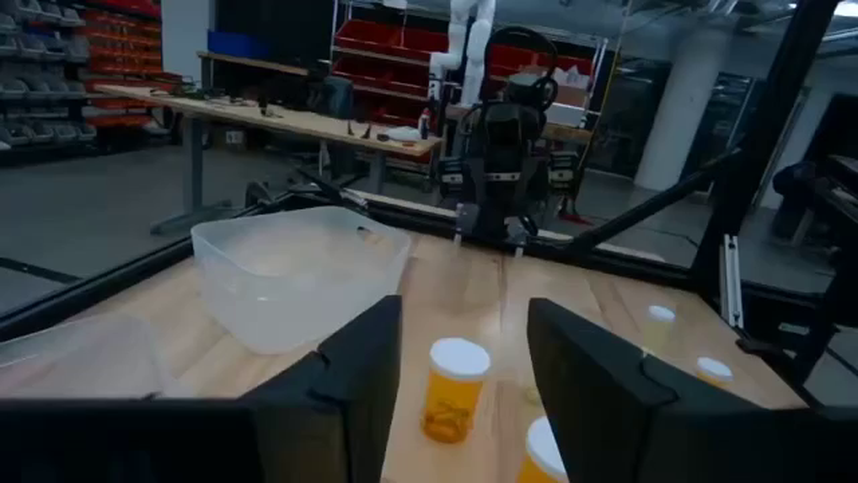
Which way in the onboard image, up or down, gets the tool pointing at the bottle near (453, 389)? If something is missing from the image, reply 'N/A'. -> down
